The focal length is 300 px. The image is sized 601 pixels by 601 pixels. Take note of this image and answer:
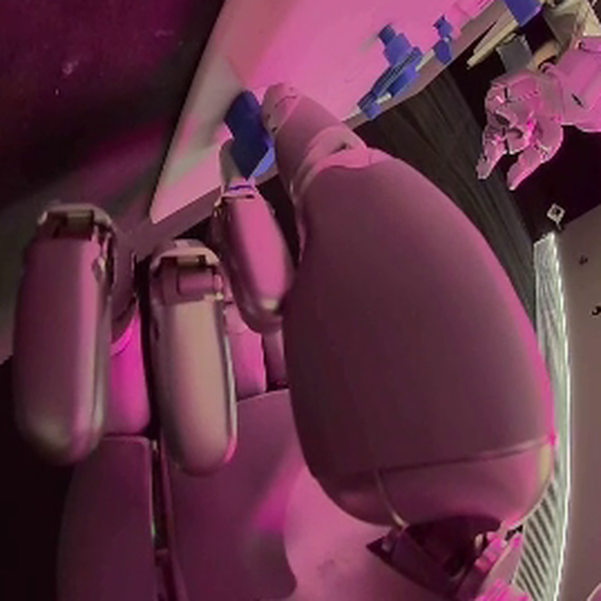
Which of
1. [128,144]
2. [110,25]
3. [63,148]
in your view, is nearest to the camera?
[110,25]

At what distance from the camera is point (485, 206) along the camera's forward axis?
1797 mm

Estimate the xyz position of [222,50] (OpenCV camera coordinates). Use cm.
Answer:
(-2.5, -6.0, 7.7)

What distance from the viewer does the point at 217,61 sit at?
0.267 feet

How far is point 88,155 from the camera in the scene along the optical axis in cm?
8.4

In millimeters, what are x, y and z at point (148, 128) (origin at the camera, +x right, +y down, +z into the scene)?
(-58, -49, 97)

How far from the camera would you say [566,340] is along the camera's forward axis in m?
1.598

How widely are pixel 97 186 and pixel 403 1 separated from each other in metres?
0.141

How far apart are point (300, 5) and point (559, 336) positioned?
2451mm

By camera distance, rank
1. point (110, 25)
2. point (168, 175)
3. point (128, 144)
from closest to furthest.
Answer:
point (110, 25), point (128, 144), point (168, 175)

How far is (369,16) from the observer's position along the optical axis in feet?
0.288

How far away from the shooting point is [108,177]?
0.103m

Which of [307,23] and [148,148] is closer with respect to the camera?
[307,23]

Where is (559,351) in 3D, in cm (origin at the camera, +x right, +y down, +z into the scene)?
(172.4, 38.4, 160.2)

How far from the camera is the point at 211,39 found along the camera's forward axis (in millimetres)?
77

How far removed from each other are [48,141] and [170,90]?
0.044 metres

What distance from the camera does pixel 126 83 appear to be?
0.071 meters

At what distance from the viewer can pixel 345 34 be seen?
89 mm

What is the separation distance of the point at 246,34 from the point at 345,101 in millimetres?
183

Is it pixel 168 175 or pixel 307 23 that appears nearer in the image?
pixel 307 23

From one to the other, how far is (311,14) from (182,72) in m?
0.048

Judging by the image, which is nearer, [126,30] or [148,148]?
[126,30]

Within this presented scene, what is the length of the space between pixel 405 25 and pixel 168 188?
5.60 inches
